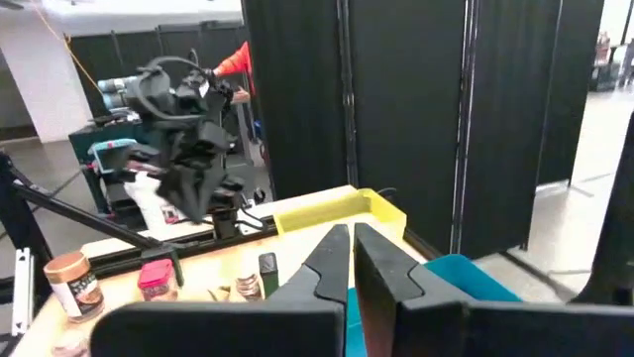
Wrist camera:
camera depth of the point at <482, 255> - 186.8 cm
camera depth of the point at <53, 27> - 394.8 cm
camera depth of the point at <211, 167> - 47.6 cm
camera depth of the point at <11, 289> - 64.2 cm
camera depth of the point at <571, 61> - 209.9 cm
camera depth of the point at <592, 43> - 212.3 cm
